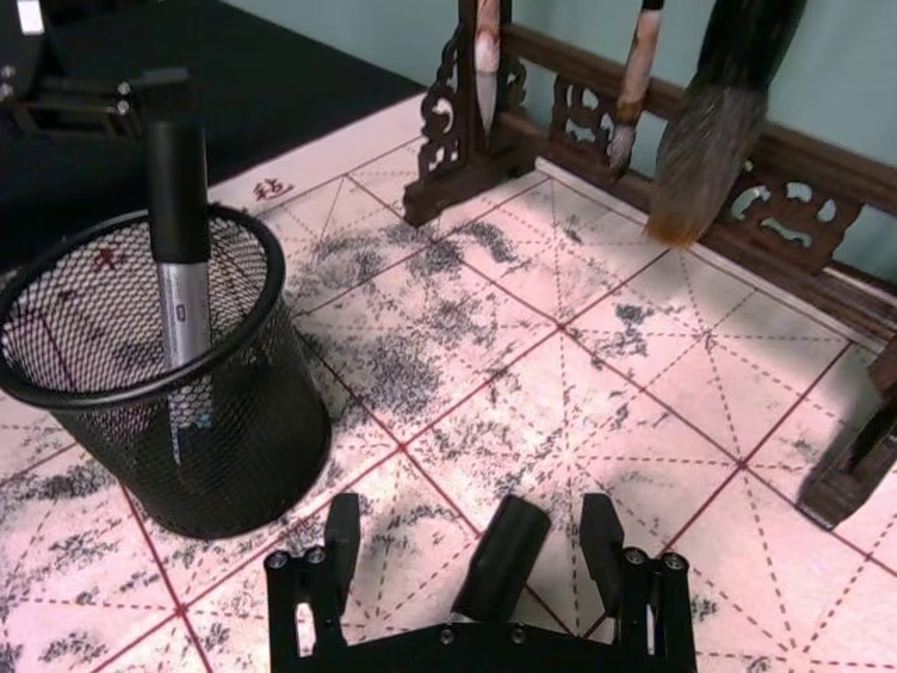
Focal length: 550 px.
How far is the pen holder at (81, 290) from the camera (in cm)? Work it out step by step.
True size ≈ 12.3 cm
Opposite edges: (113, 220), (203, 537)
Size in the image = √((203 - 113)² + (537 - 220)²) = 330 px
Depth = focal length × true size / size in the image = 550 × 12.3 / 330 = 20.5 cm
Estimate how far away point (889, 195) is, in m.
0.18
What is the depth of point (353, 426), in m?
0.25
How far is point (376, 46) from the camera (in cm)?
51.0
